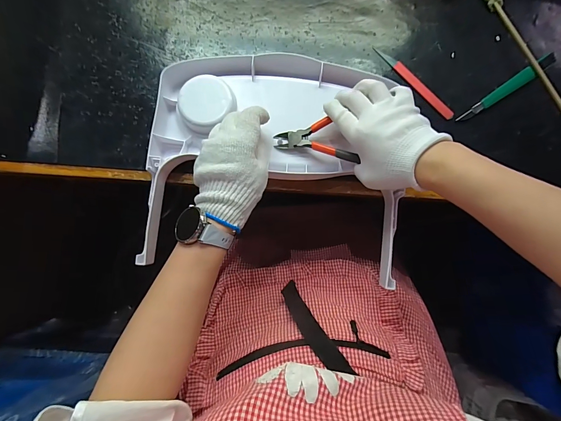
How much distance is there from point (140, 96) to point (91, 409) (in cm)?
37.6

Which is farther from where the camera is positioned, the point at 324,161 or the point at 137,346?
the point at 324,161

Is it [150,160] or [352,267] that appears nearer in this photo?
[150,160]

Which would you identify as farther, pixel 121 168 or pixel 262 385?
pixel 121 168

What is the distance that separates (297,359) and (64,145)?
0.42 meters

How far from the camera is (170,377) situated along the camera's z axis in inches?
11.93

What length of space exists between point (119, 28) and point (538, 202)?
56.0 cm

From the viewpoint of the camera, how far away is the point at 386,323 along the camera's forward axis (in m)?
0.44

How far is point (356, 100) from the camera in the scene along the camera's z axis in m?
0.36

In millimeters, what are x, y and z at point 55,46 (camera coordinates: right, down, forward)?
(-325, -238, 447)

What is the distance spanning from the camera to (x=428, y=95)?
17.09 inches

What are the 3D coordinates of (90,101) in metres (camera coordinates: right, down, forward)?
(-0.267, -0.153, 0.435)

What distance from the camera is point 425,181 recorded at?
0.31 m

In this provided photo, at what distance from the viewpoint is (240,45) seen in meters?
0.45

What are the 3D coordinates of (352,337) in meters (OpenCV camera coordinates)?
(0.090, 0.157, 0.381)

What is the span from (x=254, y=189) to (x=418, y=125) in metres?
0.19

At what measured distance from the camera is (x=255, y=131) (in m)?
0.34

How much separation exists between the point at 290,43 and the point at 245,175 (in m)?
0.24

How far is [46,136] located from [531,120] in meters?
0.67

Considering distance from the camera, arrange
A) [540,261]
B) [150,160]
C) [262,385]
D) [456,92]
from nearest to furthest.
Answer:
[262,385] < [540,261] < [150,160] < [456,92]

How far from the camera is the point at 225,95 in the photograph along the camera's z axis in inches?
15.89

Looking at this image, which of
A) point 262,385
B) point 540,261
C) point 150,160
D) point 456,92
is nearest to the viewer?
point 262,385

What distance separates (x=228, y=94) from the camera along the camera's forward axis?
404 mm
